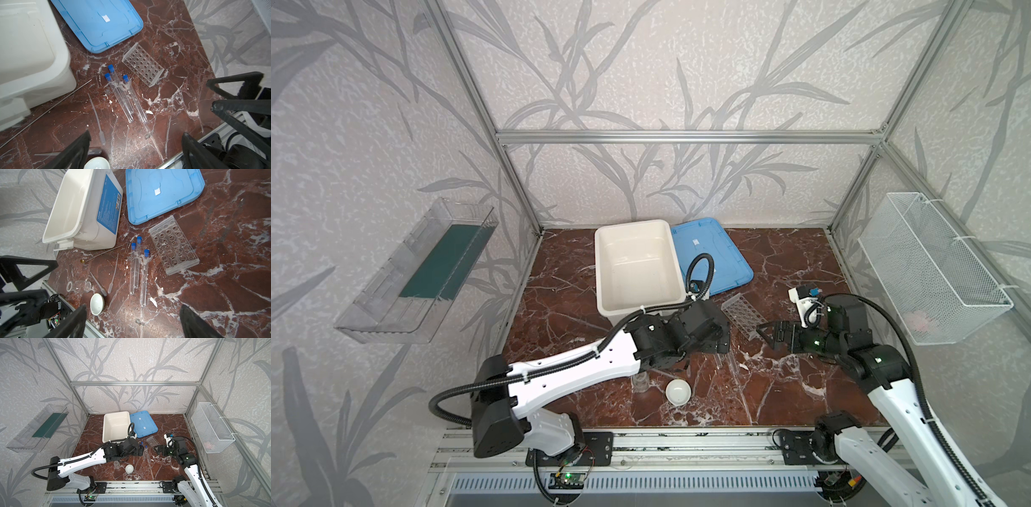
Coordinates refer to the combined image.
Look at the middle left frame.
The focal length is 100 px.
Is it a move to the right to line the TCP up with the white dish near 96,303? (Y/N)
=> N
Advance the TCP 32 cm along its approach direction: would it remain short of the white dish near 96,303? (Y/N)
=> N
